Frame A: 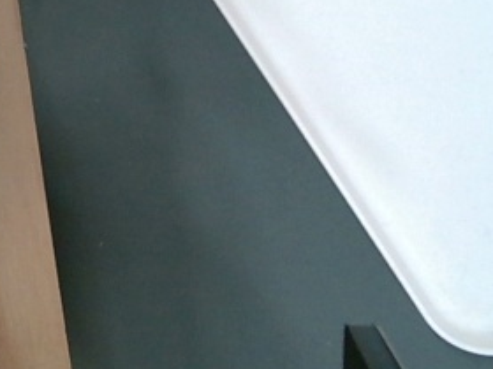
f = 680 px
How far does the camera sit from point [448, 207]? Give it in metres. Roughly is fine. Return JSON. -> {"answer_m": 0.36}
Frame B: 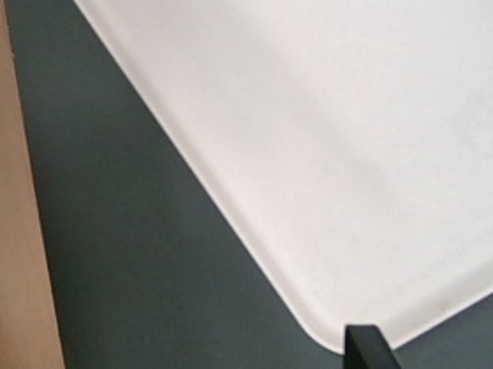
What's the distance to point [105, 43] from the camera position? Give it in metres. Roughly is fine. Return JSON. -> {"answer_m": 0.39}
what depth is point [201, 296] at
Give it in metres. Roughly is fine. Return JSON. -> {"answer_m": 0.40}
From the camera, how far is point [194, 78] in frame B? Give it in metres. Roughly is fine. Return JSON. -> {"answer_m": 0.38}
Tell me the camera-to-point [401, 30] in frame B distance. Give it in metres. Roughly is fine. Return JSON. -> {"answer_m": 0.35}
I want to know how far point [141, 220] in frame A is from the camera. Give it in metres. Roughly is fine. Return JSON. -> {"answer_m": 0.41}
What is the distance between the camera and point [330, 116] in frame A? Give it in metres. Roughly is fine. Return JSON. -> {"answer_m": 0.36}
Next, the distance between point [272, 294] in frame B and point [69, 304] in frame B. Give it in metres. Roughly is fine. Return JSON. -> {"answer_m": 0.13}
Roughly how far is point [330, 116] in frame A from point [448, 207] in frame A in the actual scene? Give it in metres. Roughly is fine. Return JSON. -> {"answer_m": 0.08}
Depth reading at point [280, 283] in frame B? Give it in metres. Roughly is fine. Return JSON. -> {"answer_m": 0.39}
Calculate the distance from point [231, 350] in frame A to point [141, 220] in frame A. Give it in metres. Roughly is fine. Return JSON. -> {"answer_m": 0.09}
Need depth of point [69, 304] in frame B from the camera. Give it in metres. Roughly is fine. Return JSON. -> {"answer_m": 0.42}
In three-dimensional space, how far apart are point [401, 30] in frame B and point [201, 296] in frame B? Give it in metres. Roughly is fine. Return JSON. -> {"answer_m": 0.19}
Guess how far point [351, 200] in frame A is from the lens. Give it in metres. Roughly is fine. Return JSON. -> {"answer_m": 0.37}
